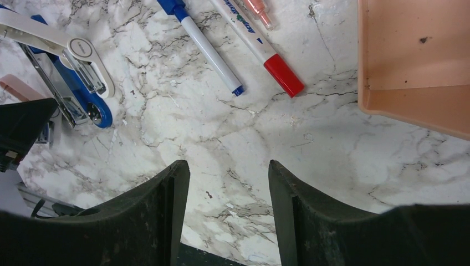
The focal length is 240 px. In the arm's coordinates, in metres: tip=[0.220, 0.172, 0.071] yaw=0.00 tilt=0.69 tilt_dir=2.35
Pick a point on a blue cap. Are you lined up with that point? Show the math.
Blue cap: at (240, 90)
Spot straight below the gripper: (266, 132)
Gap right in the image ≈ -0.020 m
Gap up in the image ≈ 0.035 m
Image right, in the arm's axes = (cos(yaw), sin(yaw)) = (cos(0.00), sin(0.00)) = (1.000, 0.000)
Image up, in the arm's axes = (-sin(yaw), cos(yaw)) = (0.000, 1.000)
Move = gap right × image right + gap up × image up = -0.020 × (1.000, 0.000) + 0.035 × (0.000, 1.000) = (-0.020, 0.035) m
Target = tip + move = (0.220, 0.172) + (-0.020, 0.035) = (0.200, 0.207) m
Length of the move = √((-0.020)² + 0.035²) = 0.040 m
Lined up (within 0.02 m)? 0.040 ≥ 0.02, so no
